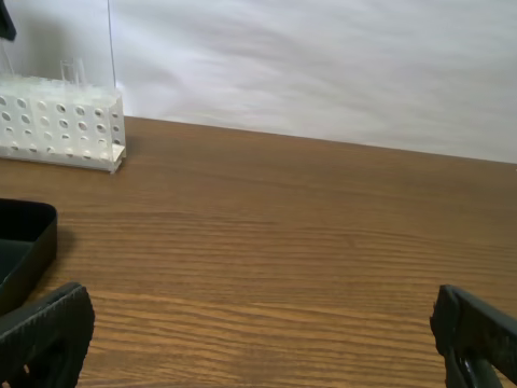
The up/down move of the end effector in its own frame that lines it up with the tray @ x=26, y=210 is 3 inches down.
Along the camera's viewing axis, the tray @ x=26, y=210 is 12 inches out.
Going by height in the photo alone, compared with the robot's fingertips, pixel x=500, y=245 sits higher.
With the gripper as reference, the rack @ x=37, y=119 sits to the left.
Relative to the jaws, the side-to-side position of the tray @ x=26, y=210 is 9 inches to the left.
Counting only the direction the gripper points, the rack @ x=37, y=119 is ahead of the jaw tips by 13 inches.
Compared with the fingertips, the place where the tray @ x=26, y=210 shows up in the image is higher.
